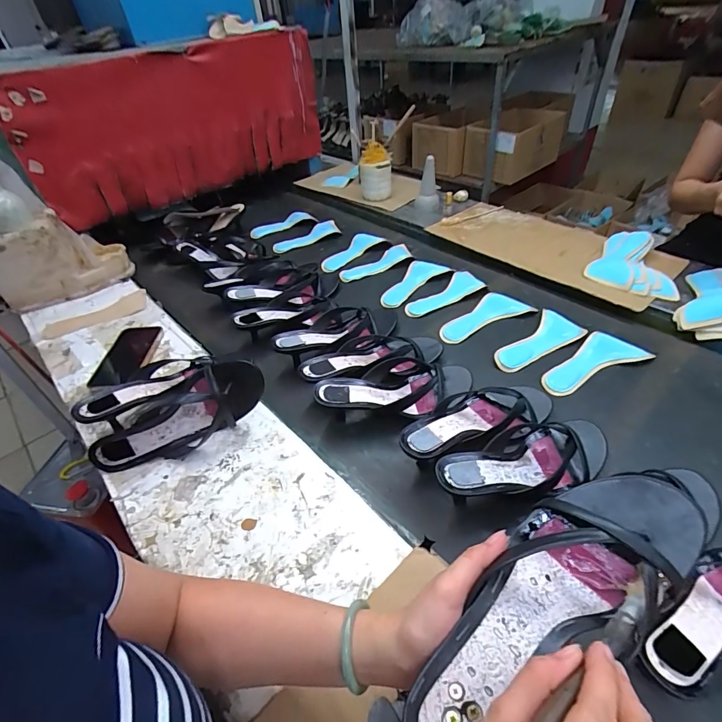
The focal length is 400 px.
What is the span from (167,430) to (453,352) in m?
0.474

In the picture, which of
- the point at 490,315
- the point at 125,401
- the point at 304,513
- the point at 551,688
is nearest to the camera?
the point at 551,688

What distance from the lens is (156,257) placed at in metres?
1.069

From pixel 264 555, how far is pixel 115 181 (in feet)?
3.129

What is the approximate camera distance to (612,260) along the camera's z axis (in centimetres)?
84.7

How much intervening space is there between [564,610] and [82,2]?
1581mm

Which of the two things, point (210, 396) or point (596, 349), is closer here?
point (210, 396)

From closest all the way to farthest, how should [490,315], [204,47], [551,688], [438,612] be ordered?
1. [551,688]
2. [438,612]
3. [490,315]
4. [204,47]

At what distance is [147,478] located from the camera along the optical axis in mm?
545

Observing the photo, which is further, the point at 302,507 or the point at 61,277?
the point at 61,277

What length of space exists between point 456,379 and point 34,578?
562 mm

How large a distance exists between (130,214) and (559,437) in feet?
3.896

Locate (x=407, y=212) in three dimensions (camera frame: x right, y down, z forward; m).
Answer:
(0.140, -0.448, 1.205)

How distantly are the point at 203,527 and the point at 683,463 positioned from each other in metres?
0.625

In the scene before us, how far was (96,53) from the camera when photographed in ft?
3.604

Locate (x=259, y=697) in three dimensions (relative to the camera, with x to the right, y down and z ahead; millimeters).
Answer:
(-92, 306, 362)

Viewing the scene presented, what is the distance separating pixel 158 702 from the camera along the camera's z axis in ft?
0.696

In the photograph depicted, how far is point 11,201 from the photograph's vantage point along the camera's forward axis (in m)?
0.799

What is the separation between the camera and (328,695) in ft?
1.157

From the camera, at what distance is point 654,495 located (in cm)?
30.6

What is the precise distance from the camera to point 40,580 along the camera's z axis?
0.660 feet

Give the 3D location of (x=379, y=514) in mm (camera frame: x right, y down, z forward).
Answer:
(22, 183, 474)
